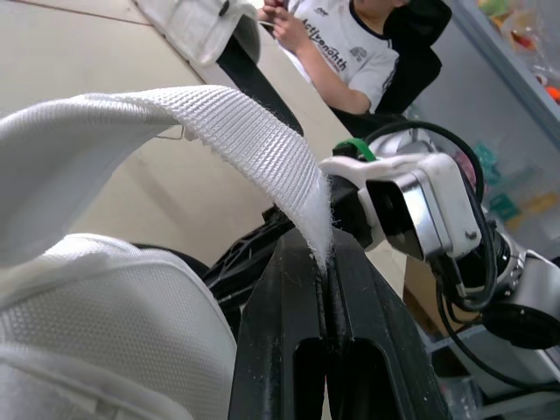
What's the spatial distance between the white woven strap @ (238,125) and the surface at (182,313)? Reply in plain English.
Around 7.5 centimetres.

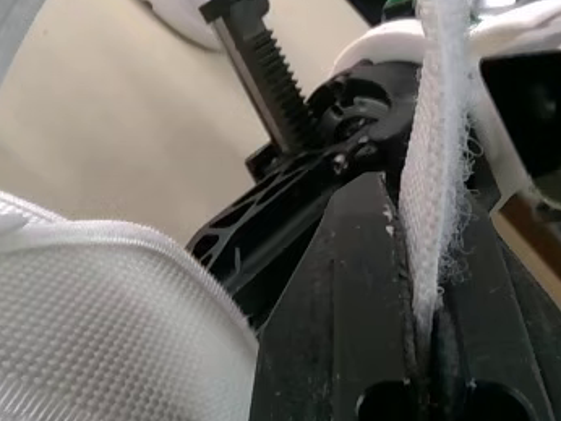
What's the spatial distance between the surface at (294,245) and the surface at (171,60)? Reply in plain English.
Around 16.6 centimetres.

